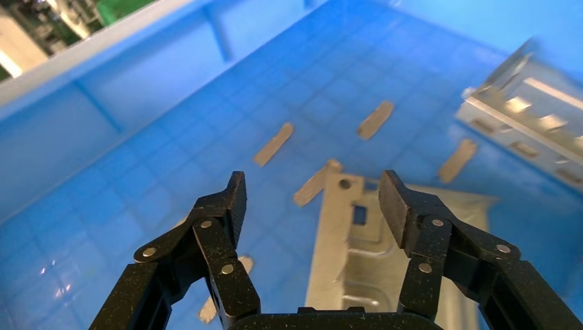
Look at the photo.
What distance separates point (150, 86) from the camera?
=> 0.25 metres
What's the distance from my viewpoint to point (11, 156)?
=> 0.20 metres
Next: point (276, 139) or point (326, 254), which is closer to the camera?
=> point (326, 254)
What distance separates point (335, 185) from the camera?
=> 0.19 metres
Looking at this photo, what's the depth of point (399, 113)?
=> 0.26 metres
how far is point (399, 113) from point (326, 254) in real life
=> 0.15 metres
How far does the camera sit from point (116, 99)?
=> 0.24 metres
